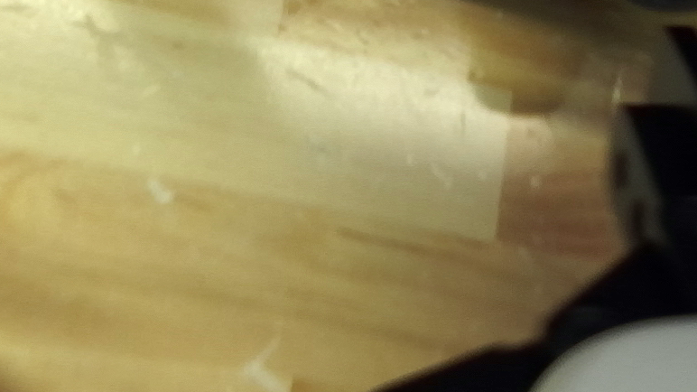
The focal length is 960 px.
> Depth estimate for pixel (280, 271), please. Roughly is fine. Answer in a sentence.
From the look of it, pixel (280, 271) is 20 cm from the camera.
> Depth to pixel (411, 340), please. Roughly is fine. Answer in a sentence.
From the lens, pixel (411, 340) is about 20 cm away.
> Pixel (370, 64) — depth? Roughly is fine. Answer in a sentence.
The camera sees pixel (370, 64) at a depth of 21 cm.
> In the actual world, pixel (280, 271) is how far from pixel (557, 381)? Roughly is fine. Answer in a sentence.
A straight line from pixel (280, 271) to pixel (557, 381) would be 12 cm long.
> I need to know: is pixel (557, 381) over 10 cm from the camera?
No.
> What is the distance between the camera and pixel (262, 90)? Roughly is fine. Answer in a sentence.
The distance between the lens and pixel (262, 90) is 20 cm.
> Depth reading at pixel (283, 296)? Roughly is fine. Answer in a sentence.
From the look of it, pixel (283, 296) is 20 cm from the camera.
